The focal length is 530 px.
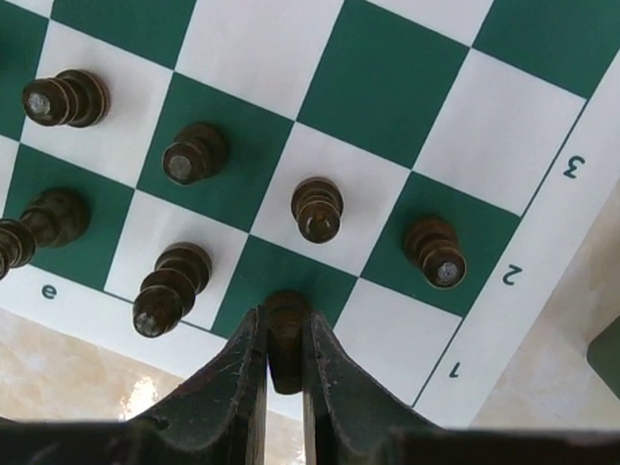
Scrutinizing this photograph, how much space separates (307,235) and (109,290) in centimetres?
7.5

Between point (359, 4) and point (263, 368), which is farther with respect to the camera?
point (359, 4)

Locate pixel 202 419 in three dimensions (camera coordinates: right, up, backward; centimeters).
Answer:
(-1.5, -2.7, -7.4)

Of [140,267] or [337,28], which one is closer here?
[337,28]

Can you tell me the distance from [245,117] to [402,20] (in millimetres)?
51

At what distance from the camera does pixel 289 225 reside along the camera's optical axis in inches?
6.42

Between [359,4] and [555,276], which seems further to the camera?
[555,276]

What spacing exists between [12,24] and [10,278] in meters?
0.078

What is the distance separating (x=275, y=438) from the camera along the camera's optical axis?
18.9 centimetres

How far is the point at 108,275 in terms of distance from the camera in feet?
0.555

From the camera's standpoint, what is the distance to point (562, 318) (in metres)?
0.172

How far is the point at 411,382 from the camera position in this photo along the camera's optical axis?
179mm

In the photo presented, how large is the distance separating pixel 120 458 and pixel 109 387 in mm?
168

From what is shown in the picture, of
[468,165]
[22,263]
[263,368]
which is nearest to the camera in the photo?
[263,368]

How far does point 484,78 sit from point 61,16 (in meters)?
0.119

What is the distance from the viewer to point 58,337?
178 millimetres

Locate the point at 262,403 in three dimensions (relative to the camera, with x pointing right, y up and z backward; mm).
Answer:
(-8, -27, -83)

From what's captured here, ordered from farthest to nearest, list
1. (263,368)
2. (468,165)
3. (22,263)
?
(468,165)
(22,263)
(263,368)

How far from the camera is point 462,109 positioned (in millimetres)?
152

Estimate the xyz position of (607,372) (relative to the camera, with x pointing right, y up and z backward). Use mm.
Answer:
(91, -43, -161)

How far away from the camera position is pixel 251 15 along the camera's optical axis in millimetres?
146

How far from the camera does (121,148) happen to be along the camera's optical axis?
15.7 cm

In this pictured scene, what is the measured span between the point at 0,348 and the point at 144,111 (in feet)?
0.328
